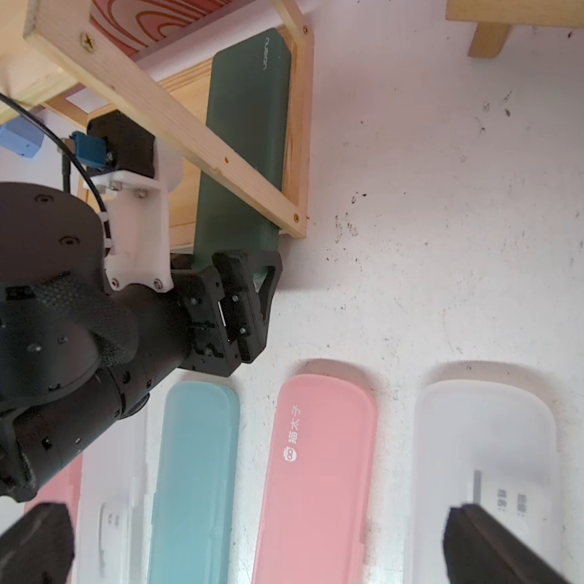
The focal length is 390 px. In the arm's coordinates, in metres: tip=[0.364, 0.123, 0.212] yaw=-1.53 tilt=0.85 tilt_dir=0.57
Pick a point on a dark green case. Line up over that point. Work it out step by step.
Dark green case: at (247, 139)
Spot straight below the gripper: (409, 454)
Error right in the picture ≈ -0.100 m
Error up in the picture ≈ 0.225 m
Picture right, in the arm's axes = (cos(yaw), sin(yaw)) = (cos(-1.53), sin(-1.53)) = (0.041, -0.999)
Picture up, in the arm's axes = (-sin(yaw), cos(yaw)) = (0.999, 0.041)
Move = error right * picture right + error up * picture up = -0.100 * (0.041, -0.999) + 0.225 * (0.999, 0.041) = (0.221, 0.109) m
Goal = tip + move = (0.364, 0.123) + (0.221, 0.109) = (0.585, 0.232) m
Length of the move = sqrt(0.221^2 + 0.109^2) = 0.246 m
Lined up to begin with (within 0.02 m)? 0.246 >= 0.02, so no
